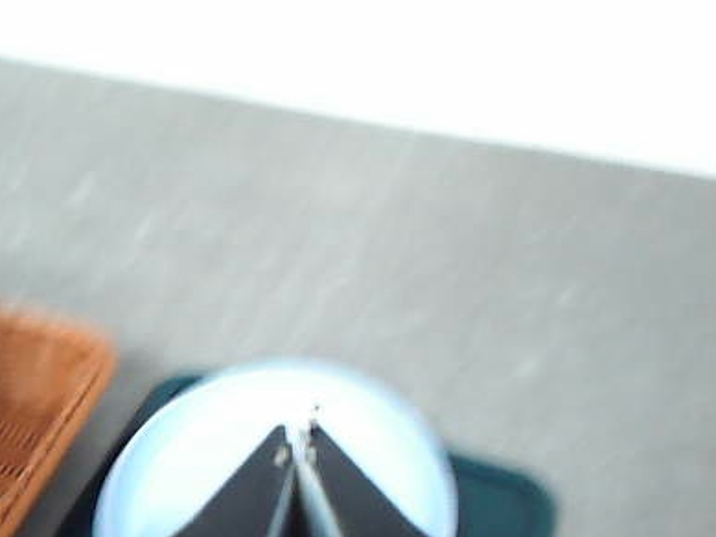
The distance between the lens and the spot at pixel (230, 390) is 0.526m.
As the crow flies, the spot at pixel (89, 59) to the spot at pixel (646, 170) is 0.570m.
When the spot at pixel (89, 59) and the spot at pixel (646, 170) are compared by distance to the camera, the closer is the spot at pixel (646, 170).
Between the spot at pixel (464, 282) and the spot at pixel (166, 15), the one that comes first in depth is the spot at pixel (464, 282).
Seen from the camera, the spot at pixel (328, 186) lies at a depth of 0.735m.
